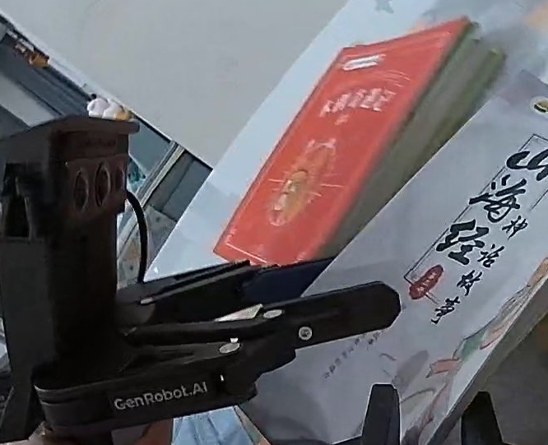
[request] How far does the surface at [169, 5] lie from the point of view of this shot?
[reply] approx. 5.0 ft
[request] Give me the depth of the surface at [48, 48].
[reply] approx. 4.7 ft
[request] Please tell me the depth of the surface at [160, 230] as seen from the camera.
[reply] approx. 5.9 ft
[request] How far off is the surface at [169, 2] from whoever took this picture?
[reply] approx. 5.0 ft
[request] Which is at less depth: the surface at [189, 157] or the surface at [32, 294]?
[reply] the surface at [32, 294]
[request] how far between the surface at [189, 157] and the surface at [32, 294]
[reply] approx. 5.5 ft
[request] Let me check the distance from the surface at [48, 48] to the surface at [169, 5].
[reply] approx. 1.3 ft
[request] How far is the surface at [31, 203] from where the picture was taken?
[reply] approx. 0.5 ft
